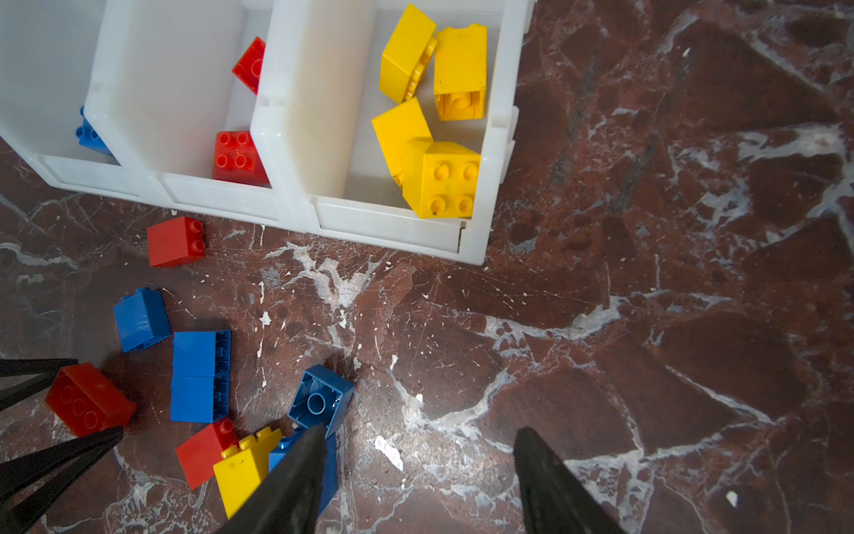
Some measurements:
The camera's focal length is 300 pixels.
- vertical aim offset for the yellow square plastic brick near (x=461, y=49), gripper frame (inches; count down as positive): -5
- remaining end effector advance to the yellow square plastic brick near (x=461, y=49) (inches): 6
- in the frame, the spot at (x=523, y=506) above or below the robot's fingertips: below
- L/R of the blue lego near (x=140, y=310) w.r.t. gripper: left
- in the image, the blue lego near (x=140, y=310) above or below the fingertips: above
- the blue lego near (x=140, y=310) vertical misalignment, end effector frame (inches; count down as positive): 2
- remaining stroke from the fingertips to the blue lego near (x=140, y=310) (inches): 6
